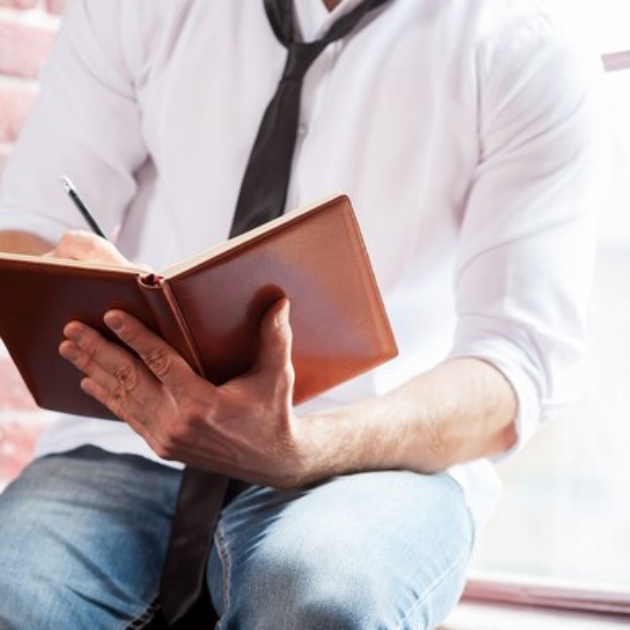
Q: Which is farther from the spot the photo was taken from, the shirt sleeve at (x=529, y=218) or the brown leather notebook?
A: shirt sleeve
